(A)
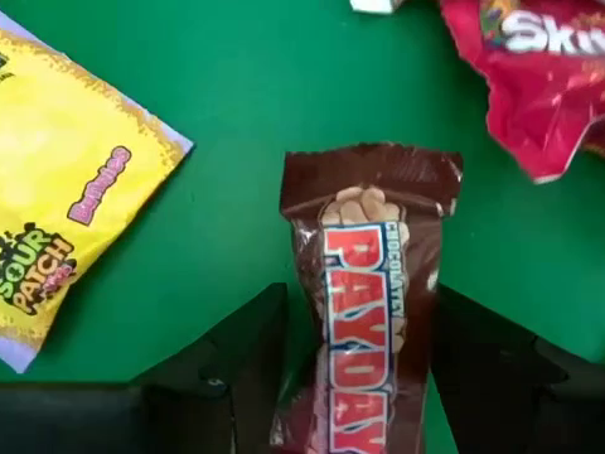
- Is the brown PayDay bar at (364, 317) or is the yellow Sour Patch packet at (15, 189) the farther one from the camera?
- The yellow Sour Patch packet
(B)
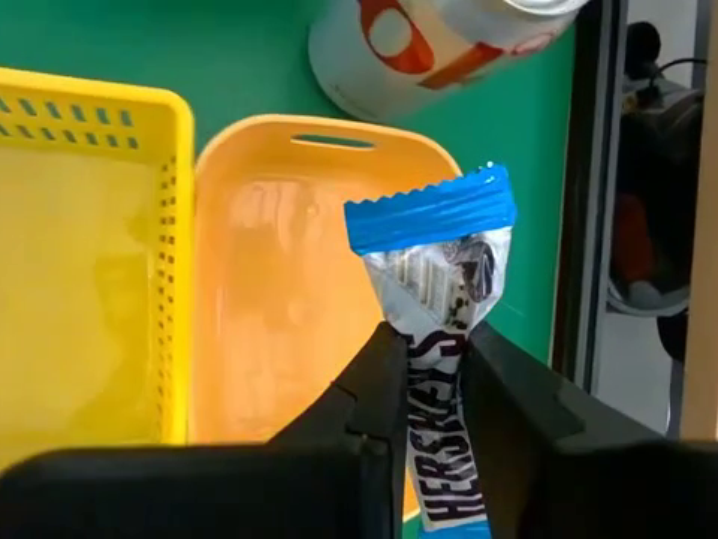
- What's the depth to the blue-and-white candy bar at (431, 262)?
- 9.0 centimeters
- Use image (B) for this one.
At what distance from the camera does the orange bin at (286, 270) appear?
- 22.8 centimeters
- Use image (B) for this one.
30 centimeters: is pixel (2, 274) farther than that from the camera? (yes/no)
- No
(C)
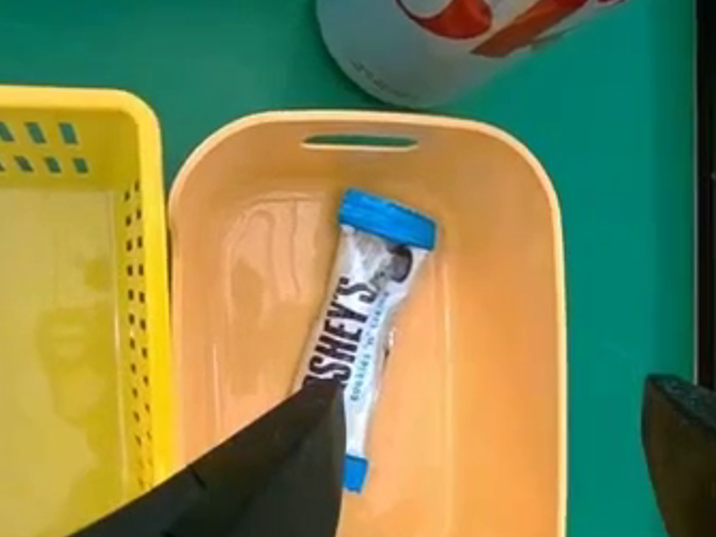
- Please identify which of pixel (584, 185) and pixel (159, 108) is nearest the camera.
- Pixel (159, 108)
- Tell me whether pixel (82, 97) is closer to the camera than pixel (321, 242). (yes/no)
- Yes
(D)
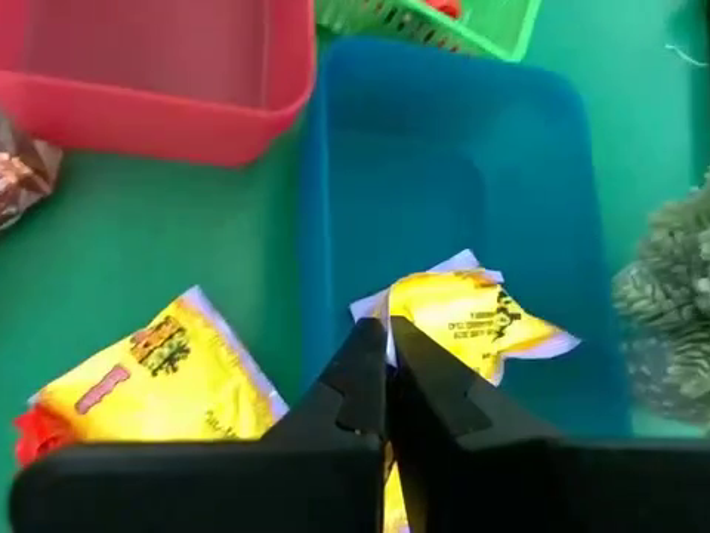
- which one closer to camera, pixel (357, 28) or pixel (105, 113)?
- Pixel (105, 113)
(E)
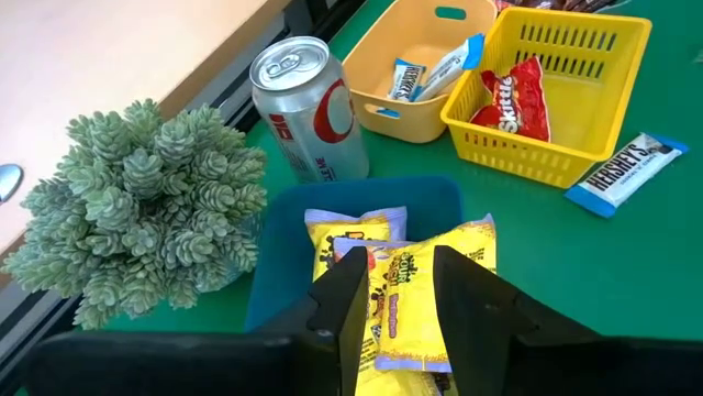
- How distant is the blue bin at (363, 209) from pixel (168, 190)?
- 12.6 centimeters
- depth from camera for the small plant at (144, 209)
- 20.2 centimeters
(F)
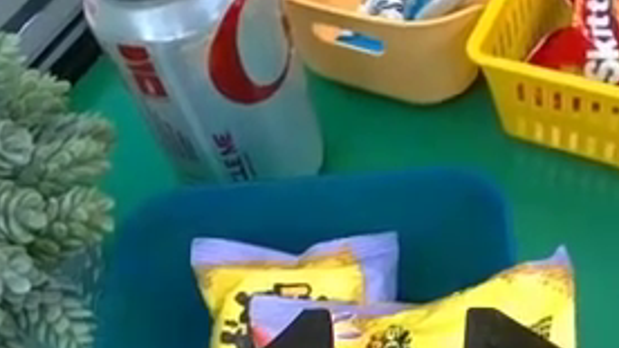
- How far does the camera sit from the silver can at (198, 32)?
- 22.7 centimeters
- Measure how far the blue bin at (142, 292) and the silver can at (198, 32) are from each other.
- 8.7 centimeters
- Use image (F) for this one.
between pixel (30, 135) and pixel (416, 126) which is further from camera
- Pixel (416, 126)
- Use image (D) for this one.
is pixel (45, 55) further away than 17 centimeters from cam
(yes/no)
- Yes
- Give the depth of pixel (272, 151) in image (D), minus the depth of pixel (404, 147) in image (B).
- 5.1 centimeters
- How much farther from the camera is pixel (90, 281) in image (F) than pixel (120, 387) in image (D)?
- 5.0 centimeters
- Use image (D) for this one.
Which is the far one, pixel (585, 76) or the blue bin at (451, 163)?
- Pixel (585, 76)
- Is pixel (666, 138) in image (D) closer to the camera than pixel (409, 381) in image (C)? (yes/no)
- No
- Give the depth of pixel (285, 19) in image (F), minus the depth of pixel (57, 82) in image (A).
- 13.8 centimeters
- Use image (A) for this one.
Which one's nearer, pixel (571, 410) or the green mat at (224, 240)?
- Pixel (571, 410)
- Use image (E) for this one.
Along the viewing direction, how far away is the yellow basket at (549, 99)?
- 32.2 centimeters
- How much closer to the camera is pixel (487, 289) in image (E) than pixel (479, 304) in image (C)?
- 15.1 centimeters
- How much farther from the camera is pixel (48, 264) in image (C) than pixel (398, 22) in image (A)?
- 9.5 centimeters
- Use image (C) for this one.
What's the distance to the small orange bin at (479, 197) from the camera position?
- 21.2 centimeters
